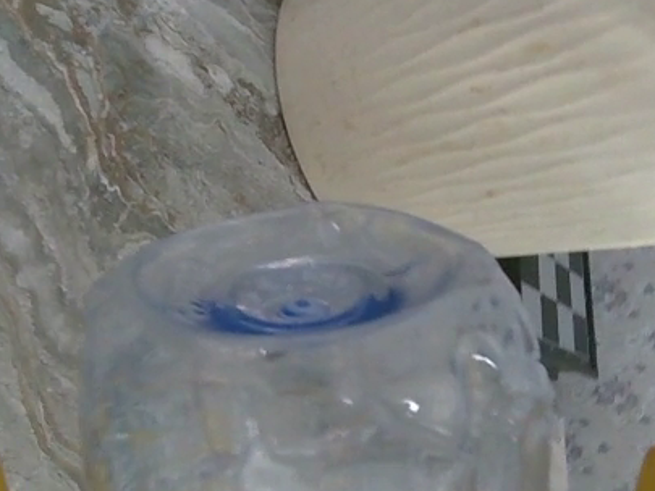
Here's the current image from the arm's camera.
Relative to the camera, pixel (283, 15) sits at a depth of 14.9 inches.
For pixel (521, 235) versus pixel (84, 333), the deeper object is pixel (521, 235).
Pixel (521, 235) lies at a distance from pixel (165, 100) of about 7.8 inches.
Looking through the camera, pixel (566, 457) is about 27.7 inches away.
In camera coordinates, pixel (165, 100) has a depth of 11.9 inches.
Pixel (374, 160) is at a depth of 13.6 inches.
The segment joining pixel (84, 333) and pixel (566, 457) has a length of 24.2 inches.
